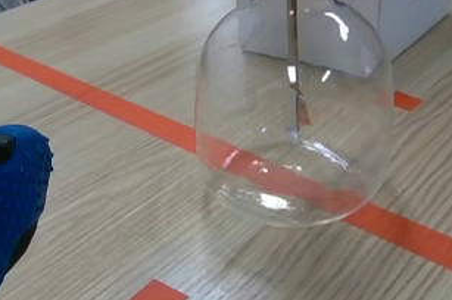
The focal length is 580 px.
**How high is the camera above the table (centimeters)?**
Around 18.3 cm

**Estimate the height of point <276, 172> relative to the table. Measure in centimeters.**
Around 4.2 cm

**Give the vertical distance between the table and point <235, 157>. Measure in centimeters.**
Around 4.5 cm

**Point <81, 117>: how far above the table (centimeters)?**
Around 0.0 cm

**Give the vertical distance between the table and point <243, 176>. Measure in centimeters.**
Around 3.7 cm

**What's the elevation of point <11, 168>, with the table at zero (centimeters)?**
Around 12.8 cm

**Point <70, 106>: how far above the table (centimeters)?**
Around 0.0 cm

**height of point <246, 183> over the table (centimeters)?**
Around 3.3 cm

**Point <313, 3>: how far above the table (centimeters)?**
Around 10.4 cm

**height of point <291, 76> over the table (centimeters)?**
Around 8.1 cm

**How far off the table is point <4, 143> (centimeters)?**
Around 13.3 cm

